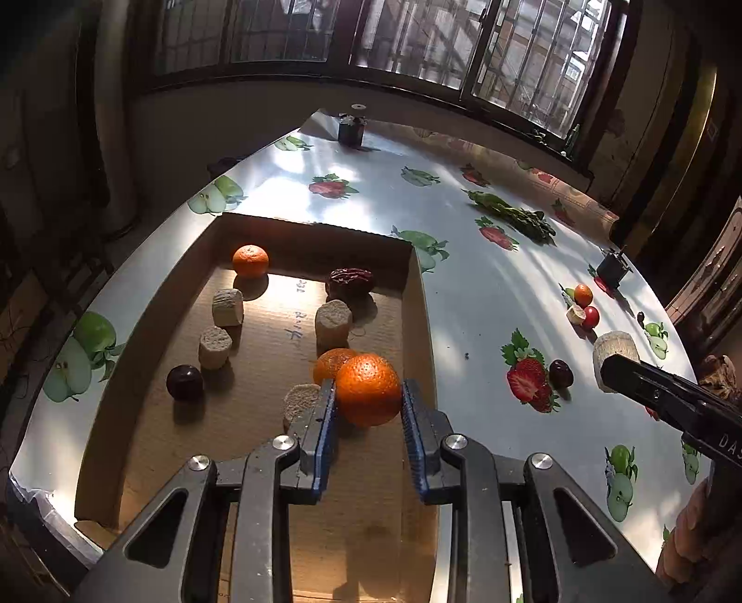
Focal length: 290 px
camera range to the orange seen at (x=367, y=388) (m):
0.11
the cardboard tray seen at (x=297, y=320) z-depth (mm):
226
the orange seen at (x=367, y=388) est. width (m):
0.03
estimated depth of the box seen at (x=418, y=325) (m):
0.22
